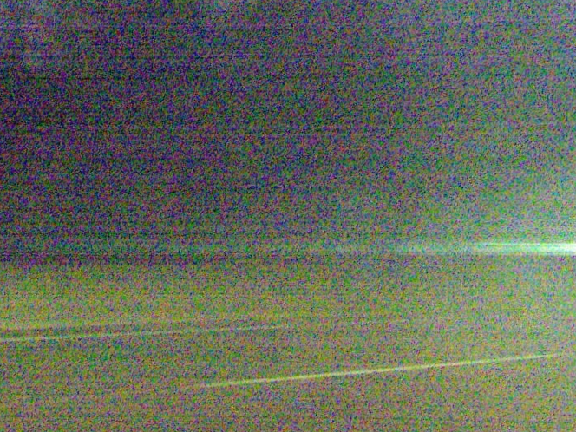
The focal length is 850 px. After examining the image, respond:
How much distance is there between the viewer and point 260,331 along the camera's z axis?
1275 cm

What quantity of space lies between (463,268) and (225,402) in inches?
505

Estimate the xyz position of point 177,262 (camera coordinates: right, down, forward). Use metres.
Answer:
(-1.91, 0.76, 14.65)

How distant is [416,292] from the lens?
18505mm

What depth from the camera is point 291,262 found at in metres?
16.3

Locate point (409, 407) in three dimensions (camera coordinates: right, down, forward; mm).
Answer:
(1010, 1591, 7744)

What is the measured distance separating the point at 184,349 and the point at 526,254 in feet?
51.4

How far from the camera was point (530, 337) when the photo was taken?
1239 cm

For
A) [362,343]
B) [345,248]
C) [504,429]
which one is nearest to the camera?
[504,429]

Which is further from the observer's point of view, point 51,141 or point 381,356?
point 51,141

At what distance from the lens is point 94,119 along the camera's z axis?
55.8m

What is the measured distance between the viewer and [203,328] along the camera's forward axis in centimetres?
1280

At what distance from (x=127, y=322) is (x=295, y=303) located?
3.74 meters

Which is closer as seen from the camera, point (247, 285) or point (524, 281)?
point (247, 285)

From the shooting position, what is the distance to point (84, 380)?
320 inches

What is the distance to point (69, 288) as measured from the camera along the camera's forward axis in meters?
13.1

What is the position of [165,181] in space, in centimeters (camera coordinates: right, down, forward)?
(-727, -197, 4995)

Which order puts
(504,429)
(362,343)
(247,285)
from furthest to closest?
1. (247,285)
2. (362,343)
3. (504,429)

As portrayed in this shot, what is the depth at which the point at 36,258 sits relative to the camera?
12840 mm

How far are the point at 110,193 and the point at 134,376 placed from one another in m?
40.7

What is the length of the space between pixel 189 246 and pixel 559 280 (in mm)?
9608

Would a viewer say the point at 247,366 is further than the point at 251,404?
Yes

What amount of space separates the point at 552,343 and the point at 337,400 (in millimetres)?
5571
